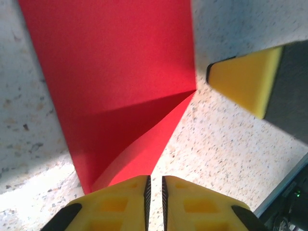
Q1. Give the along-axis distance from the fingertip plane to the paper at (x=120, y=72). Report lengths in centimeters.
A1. 5.1 centimeters

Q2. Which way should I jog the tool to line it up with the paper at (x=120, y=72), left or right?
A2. Left

